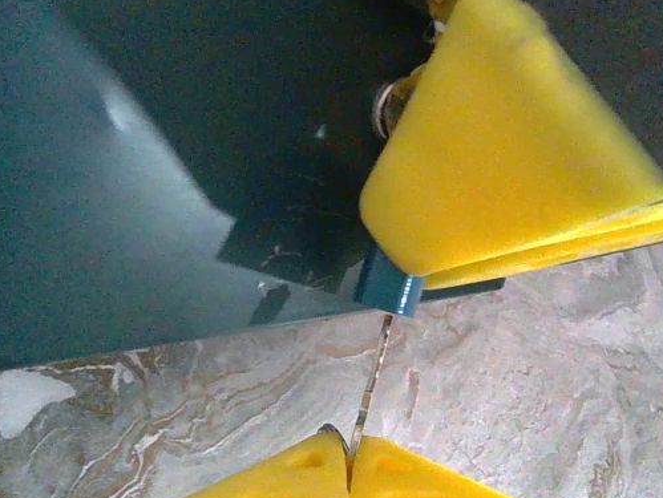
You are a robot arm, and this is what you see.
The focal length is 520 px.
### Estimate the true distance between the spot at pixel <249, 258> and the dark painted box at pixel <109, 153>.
roughly 2.5 centimetres

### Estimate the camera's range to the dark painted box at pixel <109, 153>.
roughly 6.3 centimetres

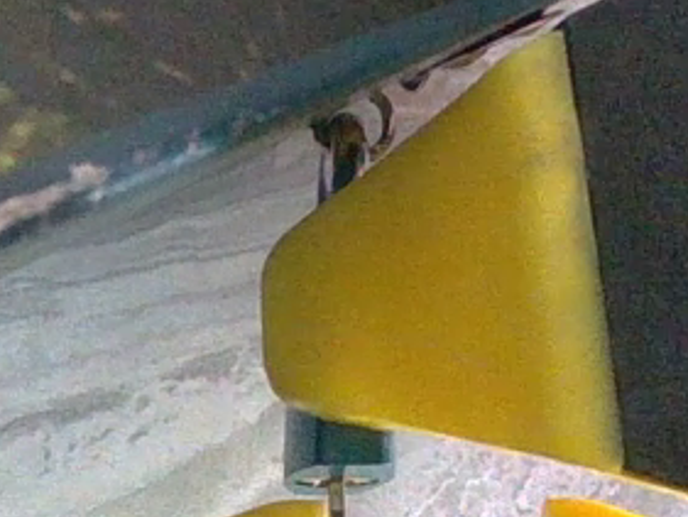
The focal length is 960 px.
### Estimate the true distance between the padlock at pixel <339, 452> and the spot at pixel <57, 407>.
roughly 3.8 centimetres

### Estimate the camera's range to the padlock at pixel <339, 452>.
roughly 10.7 centimetres

